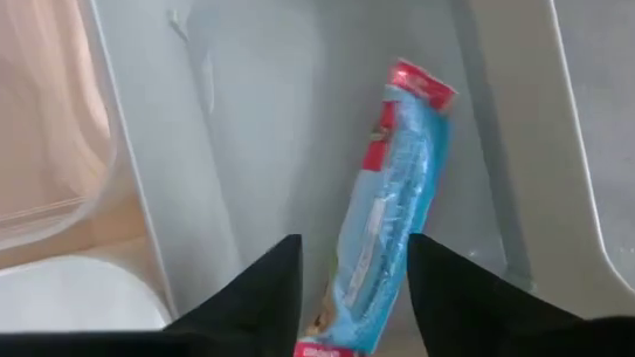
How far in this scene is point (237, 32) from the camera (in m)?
0.168

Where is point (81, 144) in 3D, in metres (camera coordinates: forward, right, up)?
(0.163, -0.103, 0.015)

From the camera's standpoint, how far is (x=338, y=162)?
17.4cm

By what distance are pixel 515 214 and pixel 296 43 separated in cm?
12.6

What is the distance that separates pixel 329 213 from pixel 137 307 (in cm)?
9.9

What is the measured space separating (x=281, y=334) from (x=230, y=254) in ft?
0.316

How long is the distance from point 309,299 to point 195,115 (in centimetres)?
9.5

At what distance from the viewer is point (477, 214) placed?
17.9 centimetres

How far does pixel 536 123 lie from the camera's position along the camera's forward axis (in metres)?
0.148

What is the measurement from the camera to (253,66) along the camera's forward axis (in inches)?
6.66

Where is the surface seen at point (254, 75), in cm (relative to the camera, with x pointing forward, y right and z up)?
(16.9, -2.8, 4.6)

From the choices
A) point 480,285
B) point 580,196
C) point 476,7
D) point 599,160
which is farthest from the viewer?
point 599,160

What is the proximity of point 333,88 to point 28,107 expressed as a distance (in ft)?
0.434

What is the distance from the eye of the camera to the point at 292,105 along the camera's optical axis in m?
0.172

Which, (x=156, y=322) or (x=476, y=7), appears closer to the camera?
(x=156, y=322)

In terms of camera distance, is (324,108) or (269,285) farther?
(324,108)

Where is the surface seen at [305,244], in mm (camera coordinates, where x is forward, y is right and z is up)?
(173, -5, -30)

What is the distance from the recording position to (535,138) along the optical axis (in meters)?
0.151

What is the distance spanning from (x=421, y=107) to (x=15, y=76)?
17.3 centimetres

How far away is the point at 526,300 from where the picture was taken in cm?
6.6

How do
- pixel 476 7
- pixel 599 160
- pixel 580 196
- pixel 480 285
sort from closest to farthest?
1. pixel 480 285
2. pixel 580 196
3. pixel 476 7
4. pixel 599 160

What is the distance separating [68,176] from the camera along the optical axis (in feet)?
0.533

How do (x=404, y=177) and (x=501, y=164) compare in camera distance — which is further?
(x=501, y=164)
